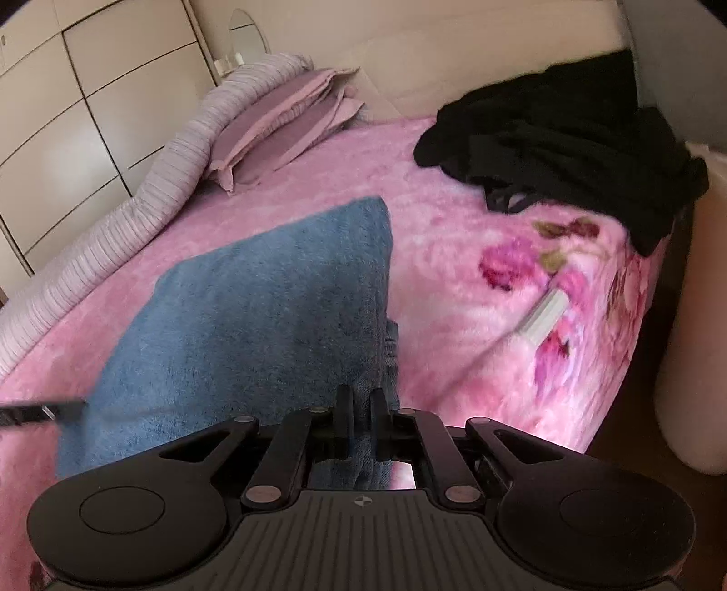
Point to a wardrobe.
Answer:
[68,100]

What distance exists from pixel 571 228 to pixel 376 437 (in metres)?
0.242

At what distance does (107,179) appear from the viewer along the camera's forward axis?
141.7cm

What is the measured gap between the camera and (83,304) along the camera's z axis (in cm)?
60.5

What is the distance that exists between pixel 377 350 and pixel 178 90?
2159 millimetres

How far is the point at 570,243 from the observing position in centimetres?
22.6

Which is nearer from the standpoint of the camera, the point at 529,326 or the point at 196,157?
the point at 529,326

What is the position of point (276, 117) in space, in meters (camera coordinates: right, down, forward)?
(-0.210, -0.474, 0.702)

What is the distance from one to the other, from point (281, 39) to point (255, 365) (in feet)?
4.804

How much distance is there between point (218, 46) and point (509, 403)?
221.8 centimetres

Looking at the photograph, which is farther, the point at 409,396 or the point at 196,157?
the point at 196,157

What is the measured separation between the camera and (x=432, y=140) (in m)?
0.467

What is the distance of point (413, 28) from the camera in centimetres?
57.5

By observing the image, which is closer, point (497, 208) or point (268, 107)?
point (497, 208)

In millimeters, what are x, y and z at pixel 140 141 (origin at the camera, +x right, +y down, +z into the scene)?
(-1282, -993, 1454)

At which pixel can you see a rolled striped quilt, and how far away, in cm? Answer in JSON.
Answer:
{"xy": [150, 182], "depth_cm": 68.7}

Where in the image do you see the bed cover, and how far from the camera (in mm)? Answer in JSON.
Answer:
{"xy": [455, 255], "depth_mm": 266}

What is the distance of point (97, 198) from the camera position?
4.654 ft

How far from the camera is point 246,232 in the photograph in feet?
1.670

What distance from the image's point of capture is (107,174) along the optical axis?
1.406m
